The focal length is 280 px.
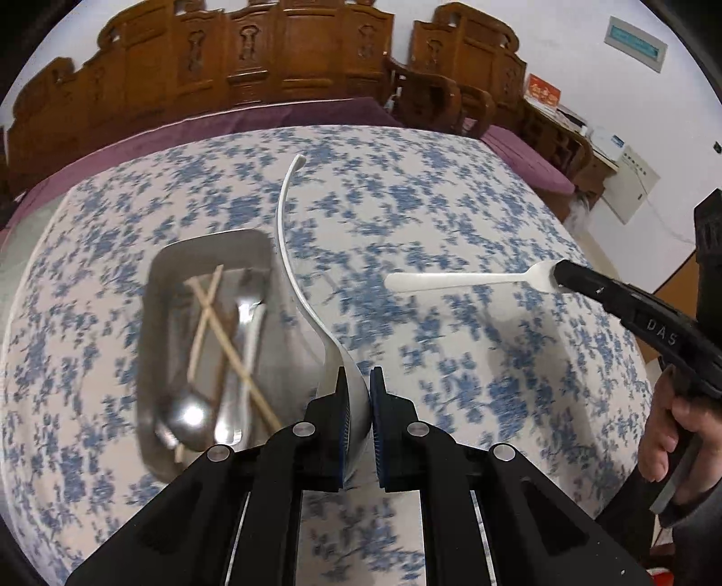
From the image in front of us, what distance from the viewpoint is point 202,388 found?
0.204m

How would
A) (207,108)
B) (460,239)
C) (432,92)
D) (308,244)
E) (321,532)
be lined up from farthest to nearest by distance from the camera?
(207,108) > (432,92) > (460,239) > (308,244) > (321,532)

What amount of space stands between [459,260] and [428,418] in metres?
0.202

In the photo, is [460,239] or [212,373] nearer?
[212,373]

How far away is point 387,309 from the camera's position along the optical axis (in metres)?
0.276

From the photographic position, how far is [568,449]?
214 mm

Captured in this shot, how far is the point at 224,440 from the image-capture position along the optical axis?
18.4 centimetres

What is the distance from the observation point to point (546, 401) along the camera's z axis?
0.243m

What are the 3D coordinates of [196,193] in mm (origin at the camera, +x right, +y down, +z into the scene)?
(-244, -169, 337)

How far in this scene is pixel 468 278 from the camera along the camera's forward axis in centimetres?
18.2

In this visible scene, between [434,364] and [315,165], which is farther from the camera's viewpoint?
[315,165]

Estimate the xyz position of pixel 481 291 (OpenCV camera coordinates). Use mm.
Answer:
(145, -18, 309)

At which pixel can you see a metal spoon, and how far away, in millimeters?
[190,413], 190 millimeters

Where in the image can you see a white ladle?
[353,382]

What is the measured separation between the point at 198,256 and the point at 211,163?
0.262m

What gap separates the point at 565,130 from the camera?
84.9cm

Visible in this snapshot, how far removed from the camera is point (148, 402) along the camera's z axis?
0.512ft

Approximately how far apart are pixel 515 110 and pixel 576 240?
0.919 meters

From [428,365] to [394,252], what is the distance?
14.1 centimetres
